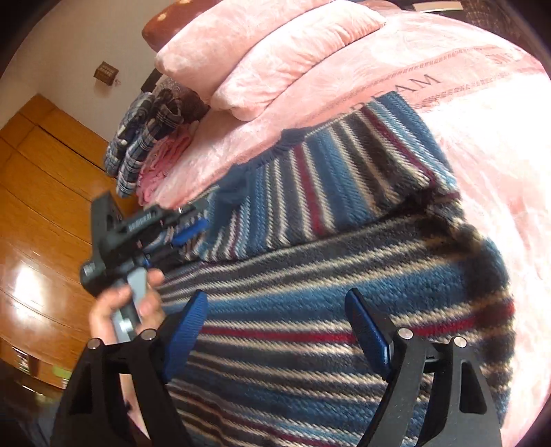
range to the sweater at (338, 309) ... 15.9 cm
viewer distance to the point at (356, 363) ... 12.7 cm
the point at (310, 303) depth value ... 17.7 cm
the point at (290, 334)/the point at (436, 248) farther from lens ... The point at (290, 334)
distance between the sweater at (338, 309) and the point at (429, 180) ... 12.3 cm
